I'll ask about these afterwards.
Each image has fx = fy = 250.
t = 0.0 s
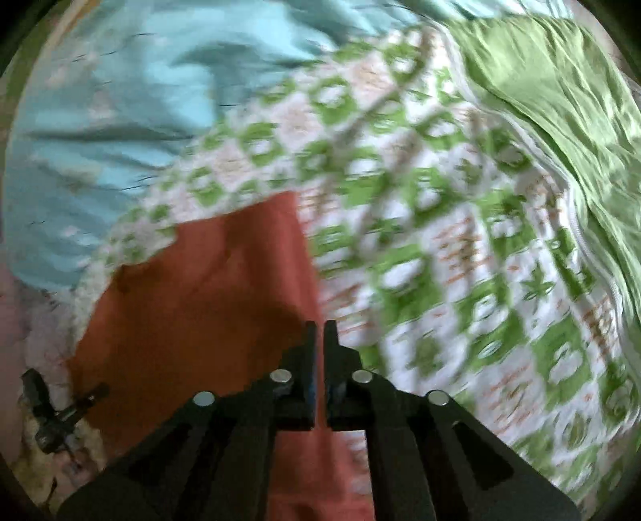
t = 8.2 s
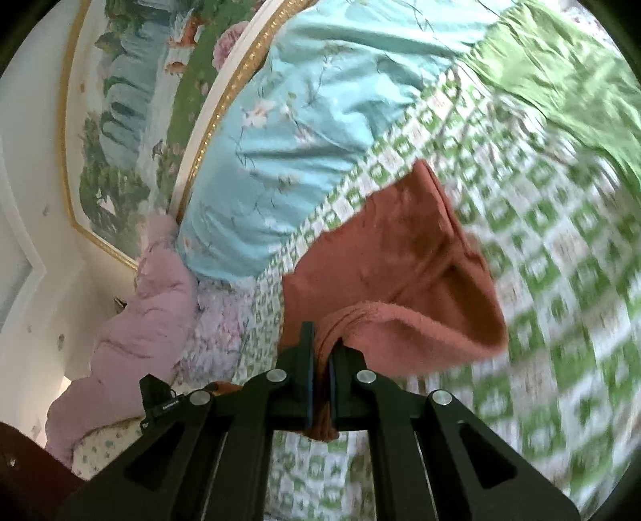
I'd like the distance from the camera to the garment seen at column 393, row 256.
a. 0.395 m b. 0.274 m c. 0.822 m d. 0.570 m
a
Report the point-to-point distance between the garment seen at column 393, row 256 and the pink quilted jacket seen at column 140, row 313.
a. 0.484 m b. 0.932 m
b
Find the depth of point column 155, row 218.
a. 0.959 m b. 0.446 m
a
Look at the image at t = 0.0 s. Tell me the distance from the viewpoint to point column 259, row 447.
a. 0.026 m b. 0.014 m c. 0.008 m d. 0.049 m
d
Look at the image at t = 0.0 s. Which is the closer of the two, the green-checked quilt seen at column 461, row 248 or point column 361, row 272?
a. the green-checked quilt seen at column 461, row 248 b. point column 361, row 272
a
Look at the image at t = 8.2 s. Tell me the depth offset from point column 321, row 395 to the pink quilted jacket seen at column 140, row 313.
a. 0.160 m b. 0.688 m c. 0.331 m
b
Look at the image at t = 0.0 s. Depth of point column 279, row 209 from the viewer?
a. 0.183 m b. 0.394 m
a
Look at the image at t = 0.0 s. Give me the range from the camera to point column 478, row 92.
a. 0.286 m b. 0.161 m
b
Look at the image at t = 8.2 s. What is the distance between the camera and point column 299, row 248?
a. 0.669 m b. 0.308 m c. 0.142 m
a
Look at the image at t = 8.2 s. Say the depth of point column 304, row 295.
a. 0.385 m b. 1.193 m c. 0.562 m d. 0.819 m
c
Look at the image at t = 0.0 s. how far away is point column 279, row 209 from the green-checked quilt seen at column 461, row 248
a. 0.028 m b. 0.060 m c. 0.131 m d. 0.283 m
c
